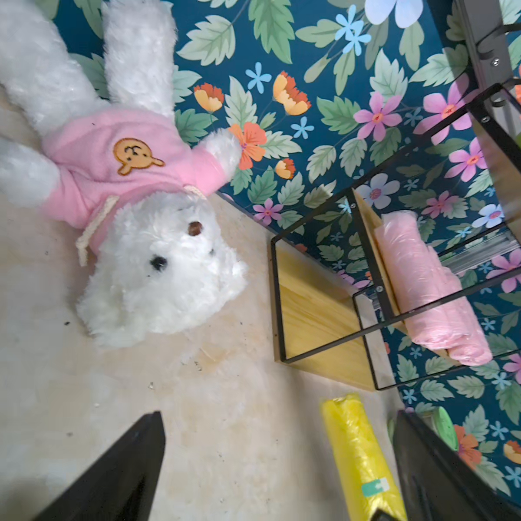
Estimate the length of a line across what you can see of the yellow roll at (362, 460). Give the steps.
True span ≈ 5.1 cm
Endpoints: (337, 467), (382, 455)
Span in the image = √((382 − 337)² + (467 − 455)²) = 47 px
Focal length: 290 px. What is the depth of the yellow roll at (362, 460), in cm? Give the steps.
Distance = focal length × true span ÷ span in the image = 290 × 5.1 ÷ 47 = 31.5 cm
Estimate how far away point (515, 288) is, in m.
0.689
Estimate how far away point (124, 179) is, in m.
0.245
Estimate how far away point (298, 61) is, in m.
0.383
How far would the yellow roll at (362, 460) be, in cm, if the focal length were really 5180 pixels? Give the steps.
Distance = focal length × true span ÷ span in the image = 5180 × 5.1 ÷ 47 = 562.1 cm
